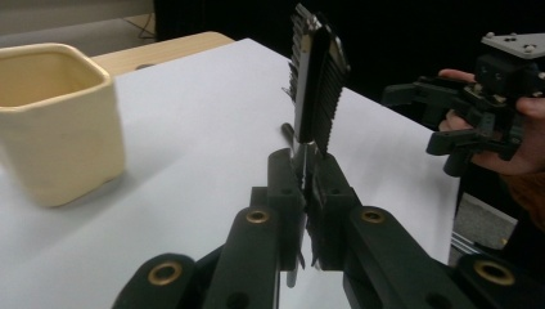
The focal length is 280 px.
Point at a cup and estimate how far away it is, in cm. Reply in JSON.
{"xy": [61, 137], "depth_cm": 20.3}
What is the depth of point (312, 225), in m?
0.087
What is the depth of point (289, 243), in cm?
8.2
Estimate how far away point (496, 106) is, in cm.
27.6
